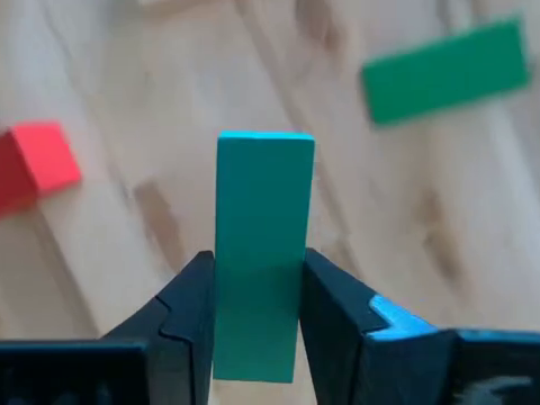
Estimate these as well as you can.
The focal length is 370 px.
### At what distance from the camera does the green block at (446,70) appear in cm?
15.5 centimeters.

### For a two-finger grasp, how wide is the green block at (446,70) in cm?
2.8 centimeters.

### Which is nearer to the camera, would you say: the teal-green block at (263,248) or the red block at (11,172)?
The teal-green block.

